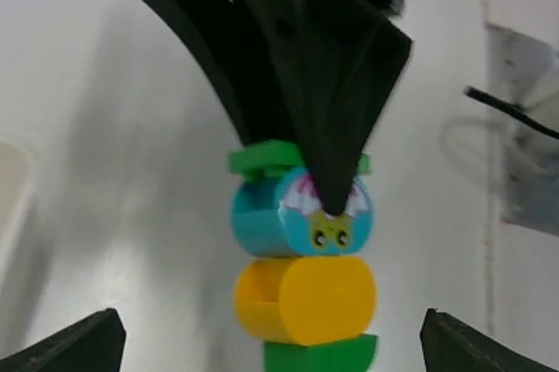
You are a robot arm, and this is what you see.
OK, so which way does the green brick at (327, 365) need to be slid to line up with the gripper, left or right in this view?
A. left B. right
A

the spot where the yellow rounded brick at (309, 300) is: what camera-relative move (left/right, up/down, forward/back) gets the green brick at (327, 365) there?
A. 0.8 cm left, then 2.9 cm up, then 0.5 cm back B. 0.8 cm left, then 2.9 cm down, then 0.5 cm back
A

